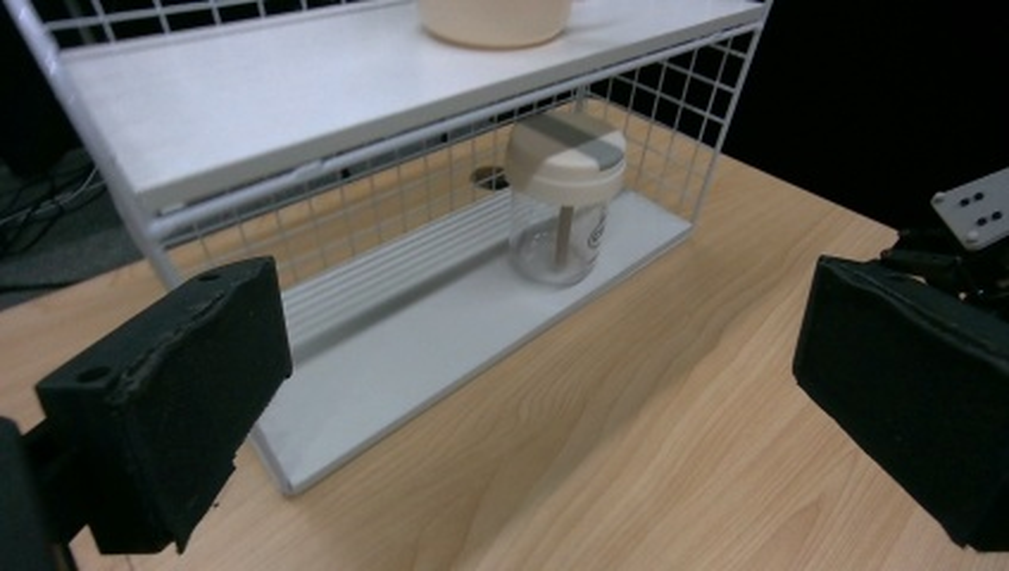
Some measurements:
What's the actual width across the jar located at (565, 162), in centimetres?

Maybe 6.6 centimetres.

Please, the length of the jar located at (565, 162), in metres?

Approximately 0.125 metres.

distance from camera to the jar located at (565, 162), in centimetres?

Approximately 32.1 centimetres.

